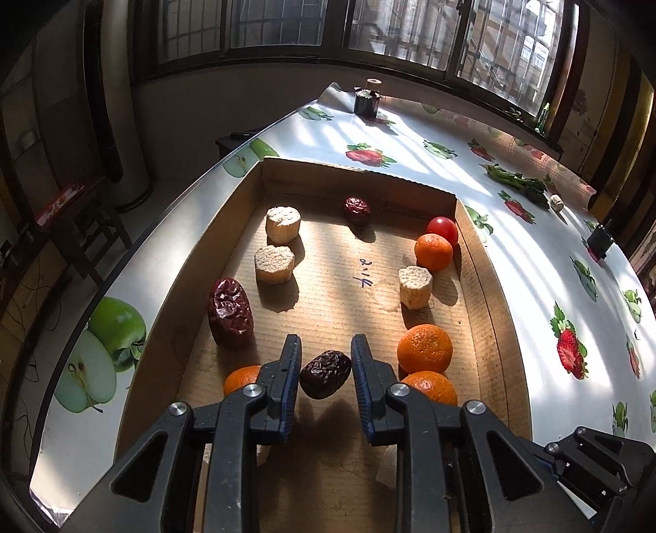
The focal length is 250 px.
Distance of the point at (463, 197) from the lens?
303mm.

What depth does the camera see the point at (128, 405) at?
78mm.

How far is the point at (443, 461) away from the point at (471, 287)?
167mm.

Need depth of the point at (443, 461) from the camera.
46mm.

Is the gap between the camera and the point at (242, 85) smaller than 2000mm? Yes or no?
Yes.

